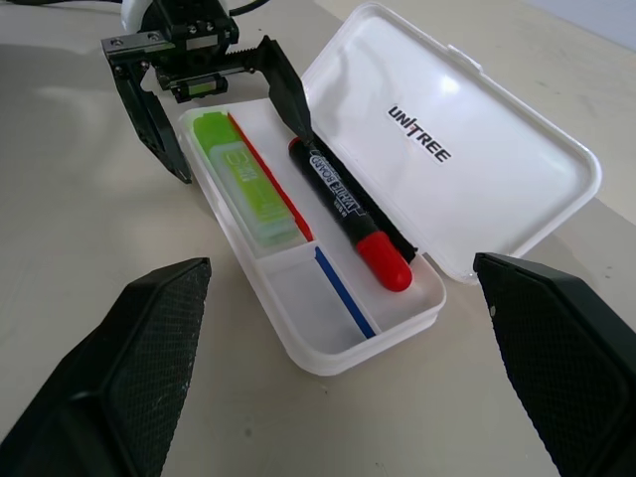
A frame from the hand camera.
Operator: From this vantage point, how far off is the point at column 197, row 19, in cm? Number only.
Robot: 21.7
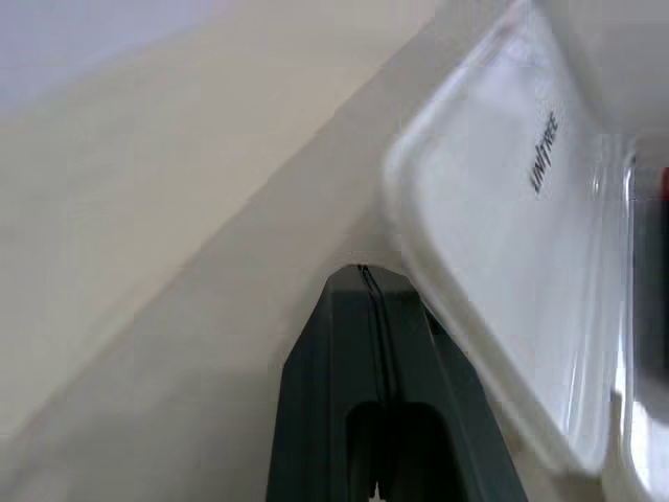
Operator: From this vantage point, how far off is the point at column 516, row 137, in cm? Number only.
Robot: 11.5
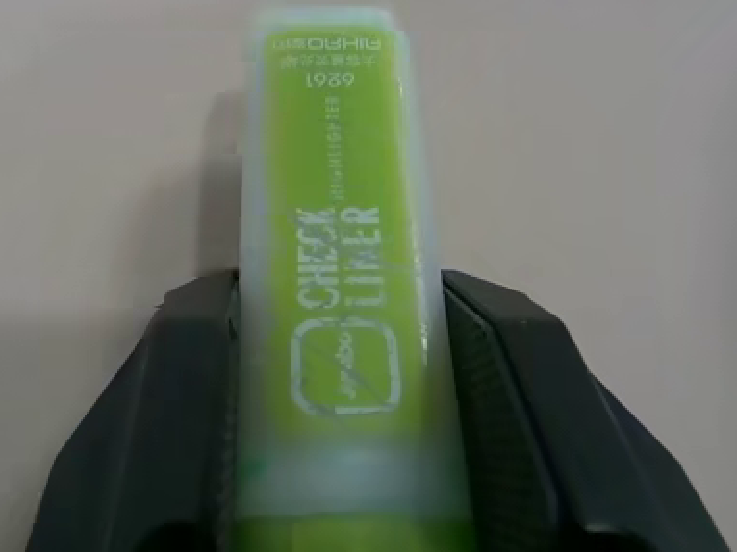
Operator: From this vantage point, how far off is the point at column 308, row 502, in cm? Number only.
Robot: 7.7
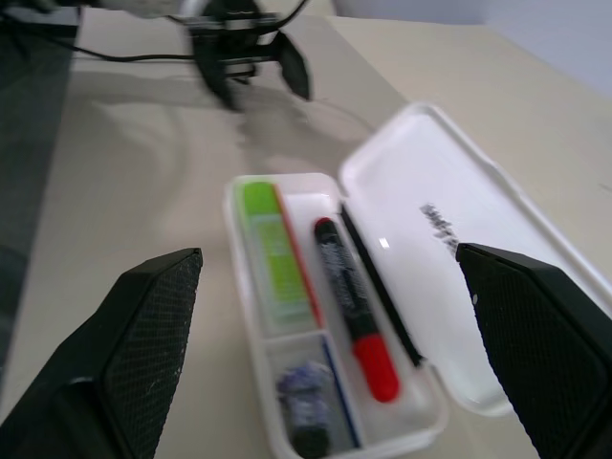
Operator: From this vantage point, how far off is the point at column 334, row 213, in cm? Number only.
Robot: 29.3
